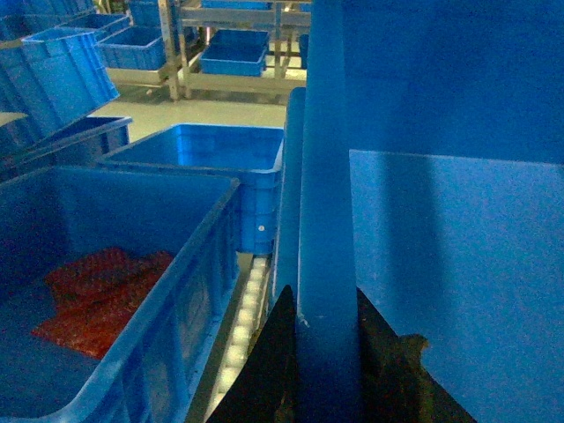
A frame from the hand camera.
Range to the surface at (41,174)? Roughly 559 mm.
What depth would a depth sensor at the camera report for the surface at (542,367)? Roughly 232 mm.
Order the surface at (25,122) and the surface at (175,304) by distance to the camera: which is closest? The surface at (175,304).
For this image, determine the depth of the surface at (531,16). Roughly 230 mm.
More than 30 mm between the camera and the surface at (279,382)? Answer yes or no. Yes.
